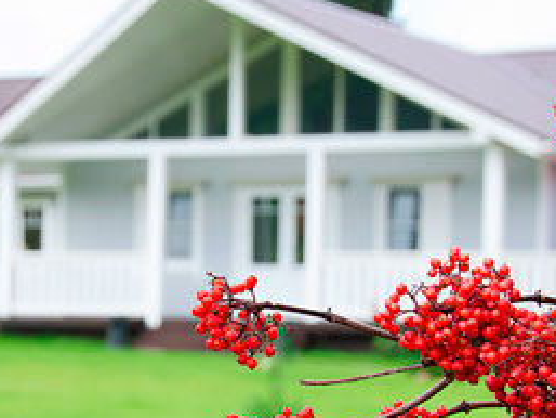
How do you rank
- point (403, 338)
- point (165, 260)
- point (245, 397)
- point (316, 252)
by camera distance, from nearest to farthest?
point (403, 338)
point (245, 397)
point (316, 252)
point (165, 260)

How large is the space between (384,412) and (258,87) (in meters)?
17.7

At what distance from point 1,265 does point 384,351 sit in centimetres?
591

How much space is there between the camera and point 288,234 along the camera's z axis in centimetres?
2028

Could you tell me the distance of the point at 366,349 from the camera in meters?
18.0

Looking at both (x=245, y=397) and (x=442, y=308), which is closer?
(x=442, y=308)

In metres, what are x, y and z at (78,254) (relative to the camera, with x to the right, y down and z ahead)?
(-2.89, 0.66, 19.76)

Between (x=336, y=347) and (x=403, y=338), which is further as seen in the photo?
(x=336, y=347)

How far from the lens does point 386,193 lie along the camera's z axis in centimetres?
1988

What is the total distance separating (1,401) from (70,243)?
9.33 m

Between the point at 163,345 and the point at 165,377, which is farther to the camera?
the point at 163,345

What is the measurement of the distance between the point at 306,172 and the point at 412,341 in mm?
18392

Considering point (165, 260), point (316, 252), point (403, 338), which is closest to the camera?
point (403, 338)

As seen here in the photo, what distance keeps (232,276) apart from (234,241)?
0.69 meters

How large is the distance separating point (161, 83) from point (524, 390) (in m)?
18.3

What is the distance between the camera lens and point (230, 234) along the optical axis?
20.8 metres

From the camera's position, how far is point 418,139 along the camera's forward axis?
17.4m

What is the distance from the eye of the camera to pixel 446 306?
6.06 feet

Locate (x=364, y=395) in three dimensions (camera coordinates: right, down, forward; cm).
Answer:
(83, 179, 1321)

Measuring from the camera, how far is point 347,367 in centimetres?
1636

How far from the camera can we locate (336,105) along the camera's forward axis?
1900cm

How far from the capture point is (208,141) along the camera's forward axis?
61.5 feet

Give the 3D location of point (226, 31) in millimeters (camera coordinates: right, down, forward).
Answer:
(-730, -2488, 19237)
